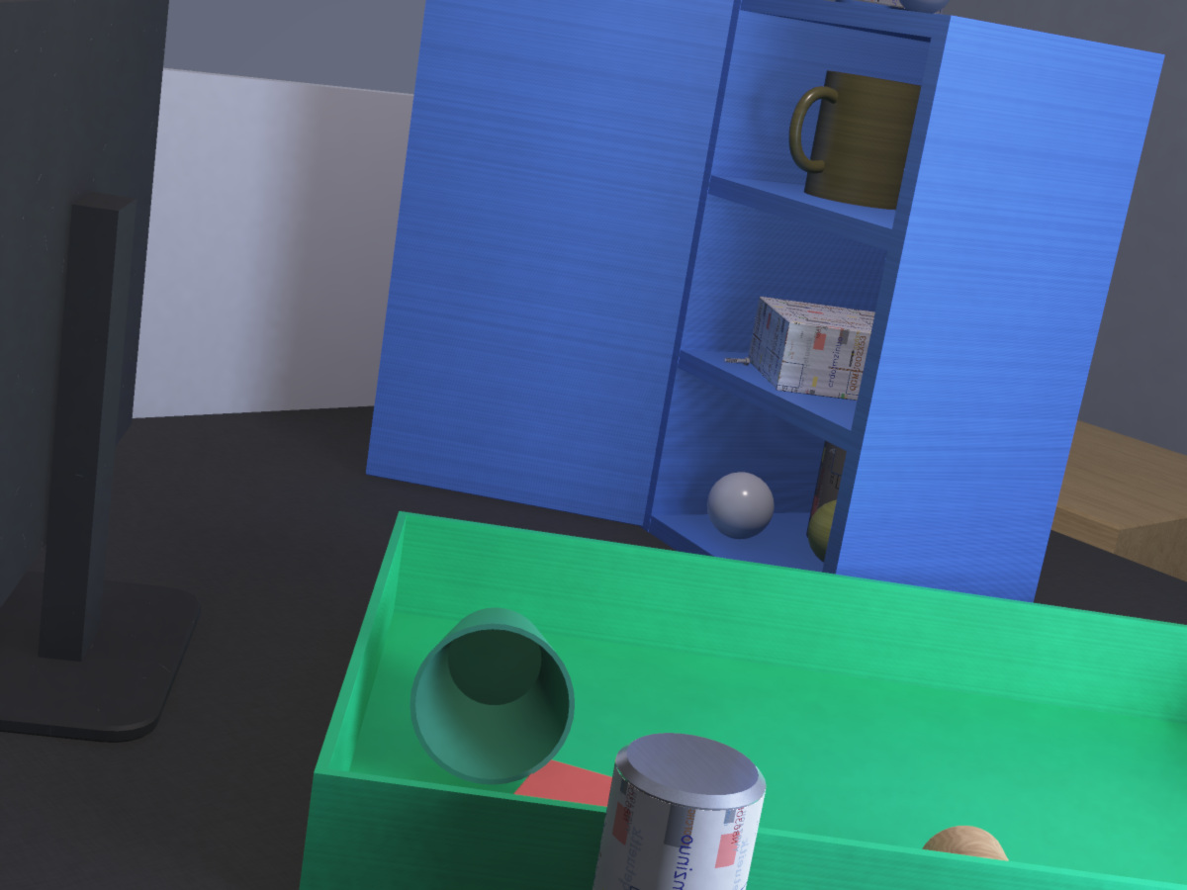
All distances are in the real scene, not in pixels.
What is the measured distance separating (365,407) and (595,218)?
417 millimetres

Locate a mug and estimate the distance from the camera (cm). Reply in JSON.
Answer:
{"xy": [857, 138], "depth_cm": 128.1}

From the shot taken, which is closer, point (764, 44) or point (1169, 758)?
point (1169, 758)

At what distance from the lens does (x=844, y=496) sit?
3.935 ft

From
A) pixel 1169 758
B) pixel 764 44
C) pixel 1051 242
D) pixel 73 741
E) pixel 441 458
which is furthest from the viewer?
pixel 441 458

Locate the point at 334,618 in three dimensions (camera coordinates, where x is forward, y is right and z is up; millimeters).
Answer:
(1128, -177, -119)

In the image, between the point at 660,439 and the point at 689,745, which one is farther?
the point at 660,439

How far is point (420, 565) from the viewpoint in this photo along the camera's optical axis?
3.739 feet

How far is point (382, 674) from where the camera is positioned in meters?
1.042

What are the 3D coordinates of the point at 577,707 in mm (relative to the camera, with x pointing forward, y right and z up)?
(1041, -10, -166)

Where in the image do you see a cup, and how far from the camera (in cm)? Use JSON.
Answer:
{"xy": [493, 699], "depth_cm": 99.1}

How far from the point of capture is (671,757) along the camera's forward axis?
0.714 m

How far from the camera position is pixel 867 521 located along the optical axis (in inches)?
47.53

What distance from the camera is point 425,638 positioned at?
1112 millimetres

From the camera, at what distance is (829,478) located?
4.568ft

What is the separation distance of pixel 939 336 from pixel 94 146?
0.595 metres

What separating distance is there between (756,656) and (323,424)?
601 millimetres

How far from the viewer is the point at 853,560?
47.70 inches

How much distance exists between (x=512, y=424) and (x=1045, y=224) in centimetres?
48.1
